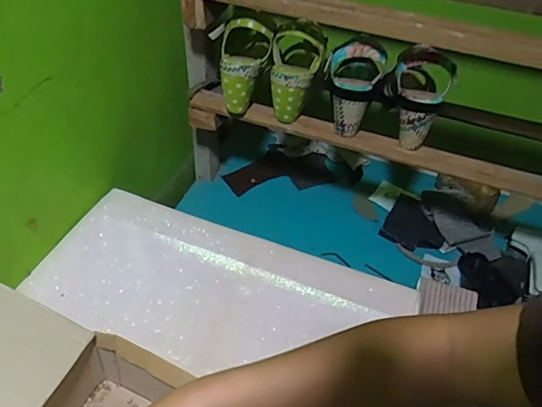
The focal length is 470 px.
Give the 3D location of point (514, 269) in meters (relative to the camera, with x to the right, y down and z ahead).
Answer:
(0.432, 0.117, 0.840)

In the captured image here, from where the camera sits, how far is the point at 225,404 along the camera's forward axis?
32.4cm

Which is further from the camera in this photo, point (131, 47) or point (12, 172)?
point (131, 47)

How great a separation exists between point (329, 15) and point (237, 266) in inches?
14.24

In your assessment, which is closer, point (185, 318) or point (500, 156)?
point (185, 318)

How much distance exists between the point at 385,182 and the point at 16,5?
734 mm

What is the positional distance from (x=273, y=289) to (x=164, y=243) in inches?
6.92

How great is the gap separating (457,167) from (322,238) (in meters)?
0.30

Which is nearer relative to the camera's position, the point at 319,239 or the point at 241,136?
the point at 319,239

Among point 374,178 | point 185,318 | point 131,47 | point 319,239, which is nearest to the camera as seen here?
point 185,318

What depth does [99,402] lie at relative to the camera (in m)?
0.54

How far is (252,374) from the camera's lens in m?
0.34

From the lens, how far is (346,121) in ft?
2.30

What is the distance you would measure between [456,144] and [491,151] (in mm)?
74

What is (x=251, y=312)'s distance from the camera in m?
0.64

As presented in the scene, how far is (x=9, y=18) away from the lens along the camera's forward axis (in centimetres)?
51.4

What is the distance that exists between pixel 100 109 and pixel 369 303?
1.615 feet

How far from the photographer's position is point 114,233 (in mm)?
703

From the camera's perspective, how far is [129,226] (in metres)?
0.71

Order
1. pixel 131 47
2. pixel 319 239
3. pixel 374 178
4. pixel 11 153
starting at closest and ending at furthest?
pixel 11 153 < pixel 131 47 < pixel 319 239 < pixel 374 178

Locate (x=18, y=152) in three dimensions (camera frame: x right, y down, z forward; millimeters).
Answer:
(-301, -61, 564)

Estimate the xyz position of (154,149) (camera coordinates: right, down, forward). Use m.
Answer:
(-0.224, -0.104, 0.907)

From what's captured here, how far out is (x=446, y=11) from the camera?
2.339 feet
